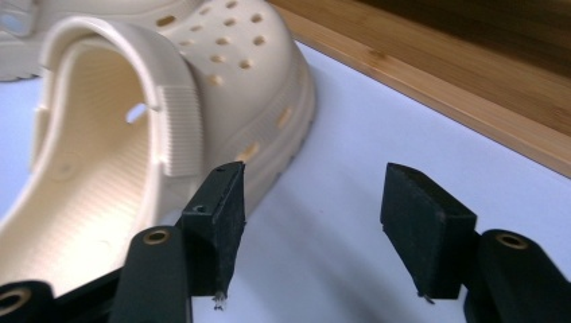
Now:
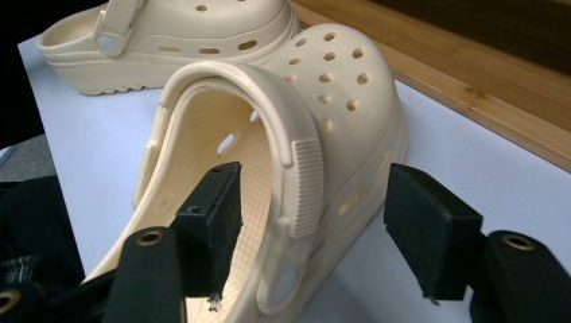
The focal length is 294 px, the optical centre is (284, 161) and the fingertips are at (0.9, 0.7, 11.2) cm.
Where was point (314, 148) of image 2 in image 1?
[187, 95]
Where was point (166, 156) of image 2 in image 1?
[58, 119]
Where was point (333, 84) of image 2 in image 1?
[229, 46]
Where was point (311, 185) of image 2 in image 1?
[185, 127]
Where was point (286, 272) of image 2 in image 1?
[170, 212]
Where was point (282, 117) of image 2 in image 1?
[148, 65]
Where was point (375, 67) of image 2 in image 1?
[273, 30]
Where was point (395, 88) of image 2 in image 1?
[297, 50]
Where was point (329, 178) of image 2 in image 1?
[216, 127]
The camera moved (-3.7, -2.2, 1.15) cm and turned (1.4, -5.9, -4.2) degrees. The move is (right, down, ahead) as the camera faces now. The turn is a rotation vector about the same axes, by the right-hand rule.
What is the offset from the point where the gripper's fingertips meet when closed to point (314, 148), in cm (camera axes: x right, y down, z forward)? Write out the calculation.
Match in image 1: (187, 95)
Lens distortion: small
Without the rotation = (187, 95) rotated by (-1.4, 5.9, 4.2) degrees = (225, 99)
Parallax in x = 225 - 314 = -89 px
Pixels from centre = 225 - 284 = -59 px
Depth = (focal length × move right - pixels from centre × move ahead) / parallax = (294 × (-3.7) - (-59) × 1.15) / (-89) = (-1087.8 - (-67.85)) / (-89) = -1019.95 / (-89) = 11.5 cm
Right of the camera = (x - centre x) × depth / focal length = (314 - 284) × 11.5 / 294 = 1.2 cm
Down from the camera = (y - centre y) × depth / focal length = (148 - 161) × 11.5 / 294 = -0.5 cm
From the fingertips = (right, down, depth) - fingertips = (1.2, -0.5, 11.5) - (0.9, 0.7, 11.2) = (0.3, -1.2, 0.3) cm
Between the fingers? maybe
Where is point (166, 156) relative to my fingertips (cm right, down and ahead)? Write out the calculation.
Match in image 1: (58, 119)
Lens distortion: small
Without the rotation = (58, 119) rotated by (-1.4, 5.9, 4.2) degrees = (107, 115)
Parallax in x = 107 - 166 = -59 px
Pixels from centre = 107 - 284 = -177 px
Depth = (focal length × move right - pixels from centre × move ahead) / parallax = (294 × (-3.7) - (-177) × 1.15) / (-59) = (-1087.8 - (-203.55)) / (-59) = -884.25 / (-59) = 15.0 cm
Right of the camera = (x - centre x) × depth / focal length = (166 - 284) × 15.0 / 294 = -6.0 cm
Down from the camera = (y - centre y) × depth / focal length = (156 - 161) × 15.0 / 294 = -0.3 cm
From the fingertips = (right, down, depth) - fingertips = (-6.0, -0.3, 15.0) - (0.9, 0.7, 11.2) = (-6.9, -1.0, 3.8) cm
Between the fingers? no
